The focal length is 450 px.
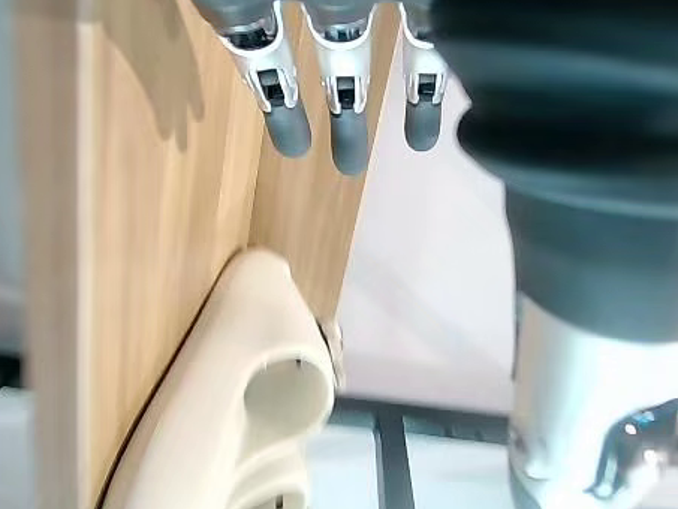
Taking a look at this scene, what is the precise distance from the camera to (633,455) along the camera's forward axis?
0.069 metres

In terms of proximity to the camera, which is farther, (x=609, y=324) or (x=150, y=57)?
(x=150, y=57)

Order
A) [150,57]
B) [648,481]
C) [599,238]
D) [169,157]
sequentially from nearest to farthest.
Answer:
[599,238]
[648,481]
[150,57]
[169,157]

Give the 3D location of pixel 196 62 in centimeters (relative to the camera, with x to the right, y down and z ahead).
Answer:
(-4.3, -5.8, 13.7)

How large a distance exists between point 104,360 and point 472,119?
4.01 inches

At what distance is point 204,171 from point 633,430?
0.152m

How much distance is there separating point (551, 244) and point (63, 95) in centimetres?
8.4

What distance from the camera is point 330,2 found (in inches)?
2.80

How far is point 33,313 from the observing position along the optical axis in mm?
99

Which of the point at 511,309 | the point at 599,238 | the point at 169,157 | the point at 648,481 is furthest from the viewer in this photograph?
the point at 511,309

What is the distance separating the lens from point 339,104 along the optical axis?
143 millimetres

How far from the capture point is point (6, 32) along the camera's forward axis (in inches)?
11.30

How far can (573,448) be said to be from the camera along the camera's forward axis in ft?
0.248

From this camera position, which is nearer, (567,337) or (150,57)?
(567,337)

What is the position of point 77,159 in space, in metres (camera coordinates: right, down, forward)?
(-0.048, -0.018, 0.085)

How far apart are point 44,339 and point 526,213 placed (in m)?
0.100

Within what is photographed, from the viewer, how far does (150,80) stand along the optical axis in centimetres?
10.4

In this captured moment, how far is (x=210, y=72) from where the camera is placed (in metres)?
0.153

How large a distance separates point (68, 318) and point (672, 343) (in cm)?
11.0

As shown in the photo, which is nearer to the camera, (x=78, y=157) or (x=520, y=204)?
(x=520, y=204)

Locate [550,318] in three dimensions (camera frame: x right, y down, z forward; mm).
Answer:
(32, 10, 67)

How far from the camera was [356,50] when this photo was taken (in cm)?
11.0
